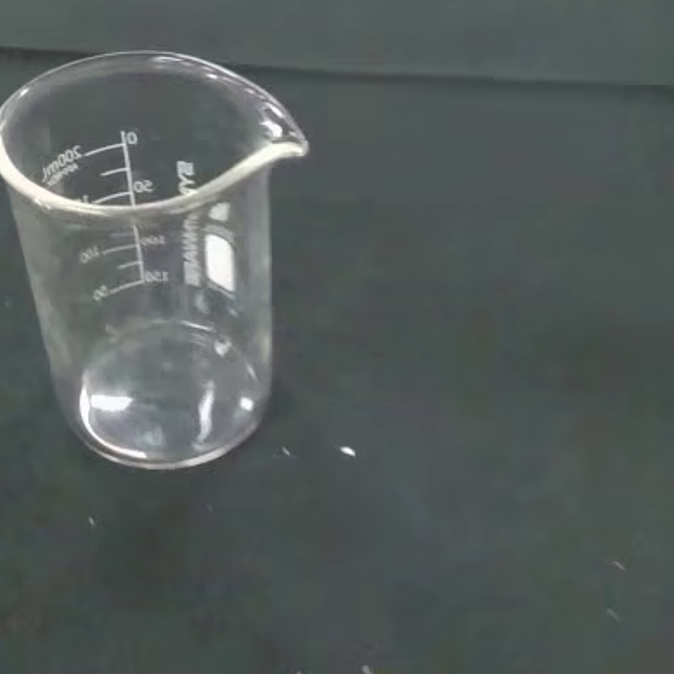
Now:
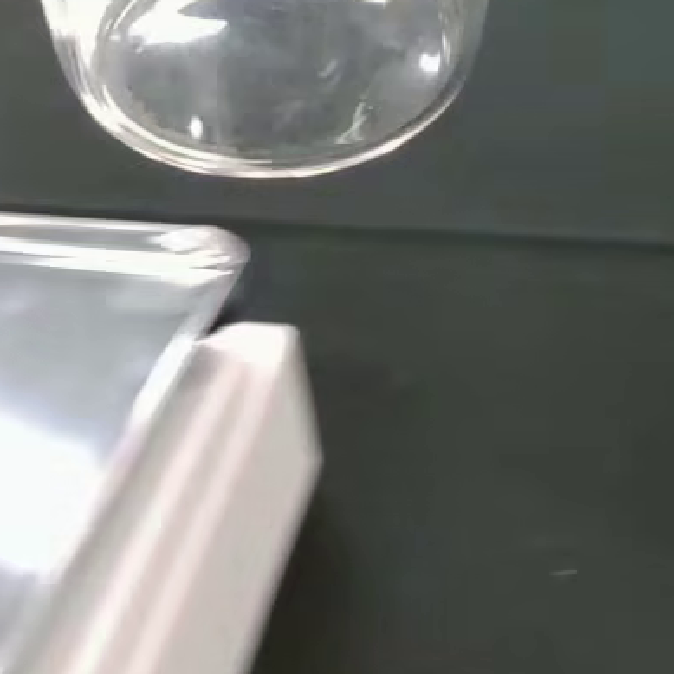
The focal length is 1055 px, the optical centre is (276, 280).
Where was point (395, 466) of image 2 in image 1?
out of view
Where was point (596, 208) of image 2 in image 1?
[62, 24]
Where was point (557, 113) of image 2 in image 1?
out of view
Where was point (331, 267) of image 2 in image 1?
out of view
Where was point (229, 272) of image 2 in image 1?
out of view
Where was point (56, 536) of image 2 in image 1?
out of view
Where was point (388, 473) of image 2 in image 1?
out of view
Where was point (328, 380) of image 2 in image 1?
out of view
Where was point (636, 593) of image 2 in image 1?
out of view
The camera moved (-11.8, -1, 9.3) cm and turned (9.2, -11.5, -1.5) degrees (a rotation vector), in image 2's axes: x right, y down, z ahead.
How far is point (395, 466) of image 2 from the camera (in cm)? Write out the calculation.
Same point in image 1: out of view, so can't triangulate
Estimated depth ≈ 30.0 cm
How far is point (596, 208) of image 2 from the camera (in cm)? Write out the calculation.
Same point in image 1: (62, 24)
Lens distortion: small
With the camera's turn undone = (62, 24) rotated by (-9.2, 11.5, 1.5) degrees = (284, 199)
Parallax in x = 284 - 596 = -312 px
Pixels from centre = 284 - 276 = 8 px
Depth = (focal length · move right - pixels from centre · move ahead) / parallax = (1055 · (-11.8) - 8 · 9.3) / (-312) = (-12449 - 74.4) / (-312) = -12523.4 / (-312) = 40.1 cm
